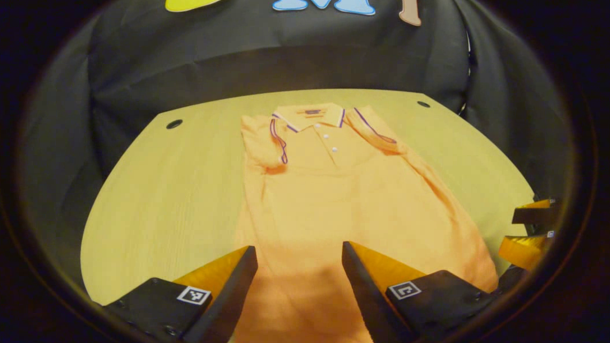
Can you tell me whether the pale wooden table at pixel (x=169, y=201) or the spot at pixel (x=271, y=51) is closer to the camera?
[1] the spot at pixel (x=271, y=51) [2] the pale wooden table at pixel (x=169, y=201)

[2]

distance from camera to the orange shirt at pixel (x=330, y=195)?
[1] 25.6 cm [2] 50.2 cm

[1]

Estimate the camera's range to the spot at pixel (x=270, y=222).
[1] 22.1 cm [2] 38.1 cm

[1]

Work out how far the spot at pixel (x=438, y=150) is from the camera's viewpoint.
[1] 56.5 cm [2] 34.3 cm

[2]

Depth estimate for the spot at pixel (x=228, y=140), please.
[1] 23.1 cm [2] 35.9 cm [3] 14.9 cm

[2]

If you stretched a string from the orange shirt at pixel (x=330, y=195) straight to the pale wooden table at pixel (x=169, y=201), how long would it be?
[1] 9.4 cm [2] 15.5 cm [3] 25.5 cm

[3]

